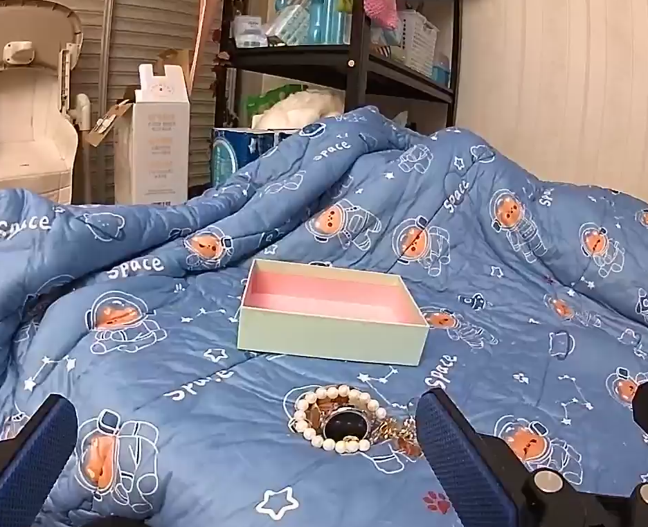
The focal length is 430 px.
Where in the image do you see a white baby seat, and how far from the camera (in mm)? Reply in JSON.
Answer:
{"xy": [19, 111], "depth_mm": 1131}

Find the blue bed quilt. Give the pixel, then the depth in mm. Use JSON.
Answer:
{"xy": [220, 450], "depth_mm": 279}

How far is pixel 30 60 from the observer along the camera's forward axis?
3.427 ft

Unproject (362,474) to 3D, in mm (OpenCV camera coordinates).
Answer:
(33, 151, 282)

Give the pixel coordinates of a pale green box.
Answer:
(331,315)

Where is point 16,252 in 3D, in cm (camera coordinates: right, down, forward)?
(-33.3, -1.4, 37.6)

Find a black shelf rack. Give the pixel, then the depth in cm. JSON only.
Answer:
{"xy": [358, 0], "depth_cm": 87.0}

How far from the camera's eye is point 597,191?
792 mm

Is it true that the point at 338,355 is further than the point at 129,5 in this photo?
No

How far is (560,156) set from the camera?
138.0 centimetres

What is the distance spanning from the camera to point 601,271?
2.136 feet

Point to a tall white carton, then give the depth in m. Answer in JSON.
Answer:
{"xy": [161, 138], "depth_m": 0.761}

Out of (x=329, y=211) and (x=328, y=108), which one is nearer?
(x=329, y=211)

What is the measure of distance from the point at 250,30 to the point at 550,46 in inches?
43.35

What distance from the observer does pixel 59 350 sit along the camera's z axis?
1.166 ft

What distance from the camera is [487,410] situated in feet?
1.27

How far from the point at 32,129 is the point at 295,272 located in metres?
1.26

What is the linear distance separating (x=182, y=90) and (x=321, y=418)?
702 millimetres

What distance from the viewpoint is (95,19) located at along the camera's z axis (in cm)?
129.6

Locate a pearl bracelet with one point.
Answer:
[320,419]

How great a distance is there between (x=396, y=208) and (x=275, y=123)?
495 millimetres

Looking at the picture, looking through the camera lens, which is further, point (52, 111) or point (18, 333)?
point (52, 111)

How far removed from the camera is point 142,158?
75.0cm
